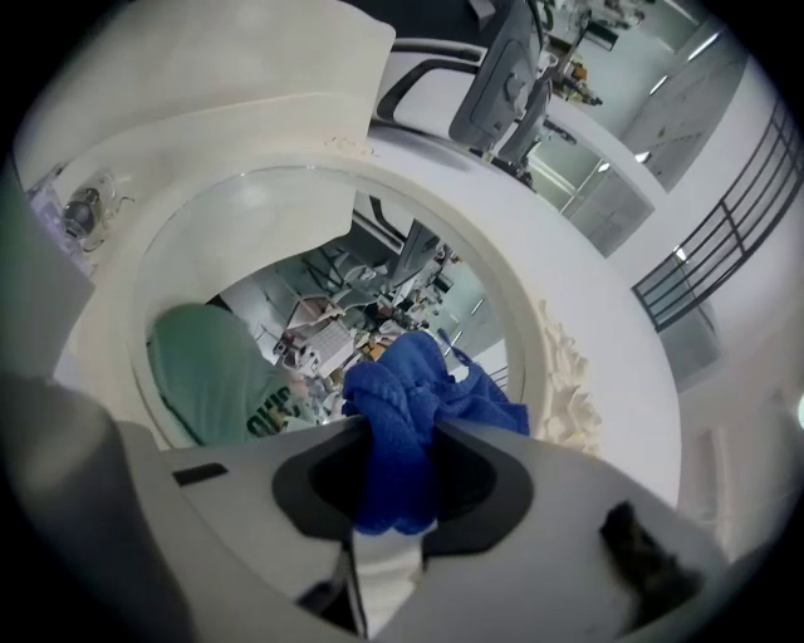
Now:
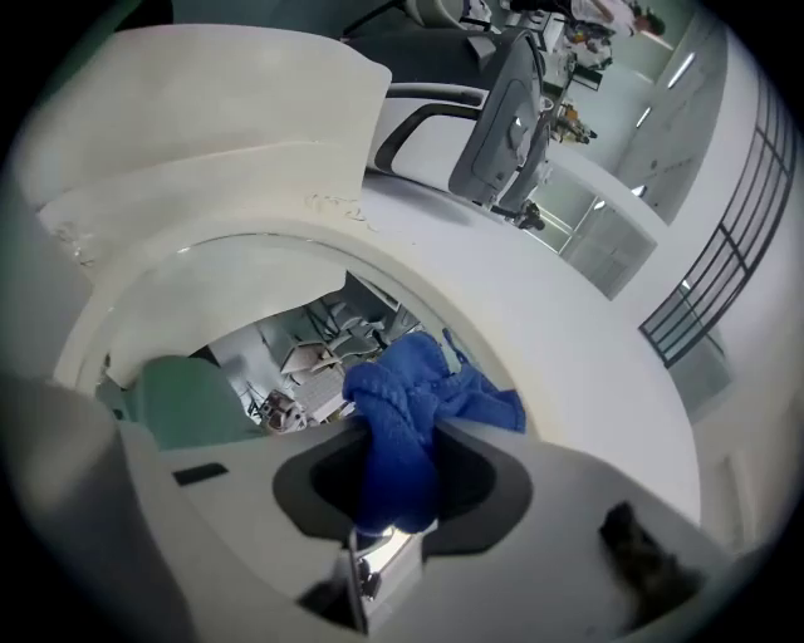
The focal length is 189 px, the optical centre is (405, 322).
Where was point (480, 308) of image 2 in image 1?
[476, 214]
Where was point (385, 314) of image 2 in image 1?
[388, 258]
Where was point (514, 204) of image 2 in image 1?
[513, 155]
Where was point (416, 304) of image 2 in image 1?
[427, 214]
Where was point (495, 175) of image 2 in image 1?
[493, 124]
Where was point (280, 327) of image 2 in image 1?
[284, 282]
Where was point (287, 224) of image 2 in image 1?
[317, 157]
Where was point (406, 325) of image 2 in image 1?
[409, 269]
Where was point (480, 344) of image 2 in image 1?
[477, 233]
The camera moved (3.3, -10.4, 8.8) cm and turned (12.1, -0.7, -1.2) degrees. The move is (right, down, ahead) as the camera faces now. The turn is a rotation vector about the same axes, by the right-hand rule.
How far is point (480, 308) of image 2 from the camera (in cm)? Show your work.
In image 1: (476, 214)
Lens distortion: too large to triangulate
Depth ~ 24.6 cm
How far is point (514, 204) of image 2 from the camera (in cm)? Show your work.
In image 1: (513, 155)
Lens distortion: too large to triangulate
Depth ~ 118.7 cm
